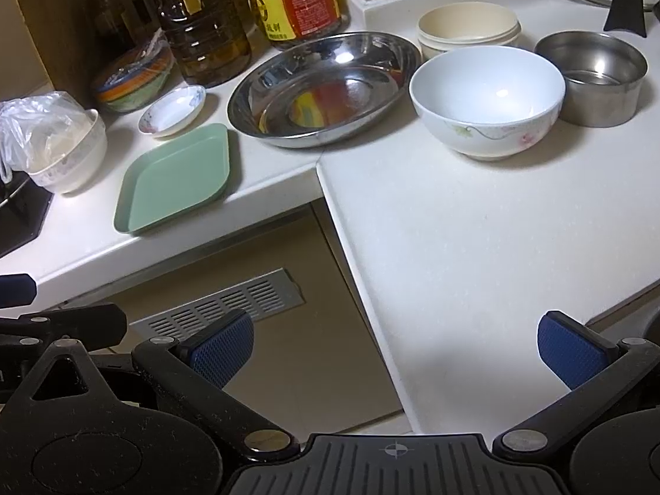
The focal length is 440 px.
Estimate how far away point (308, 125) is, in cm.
45.3
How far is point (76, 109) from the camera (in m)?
0.466
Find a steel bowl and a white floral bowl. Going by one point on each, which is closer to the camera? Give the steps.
Steel bowl: at (329, 87), depth ≈ 49.9 cm
White floral bowl: at (489, 103), depth ≈ 37.9 cm
Compare the depths: 37.9 < 49.9
Closer: white floral bowl
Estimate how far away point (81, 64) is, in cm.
56.1
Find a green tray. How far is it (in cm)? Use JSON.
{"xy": [182, 175], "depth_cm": 44.6}
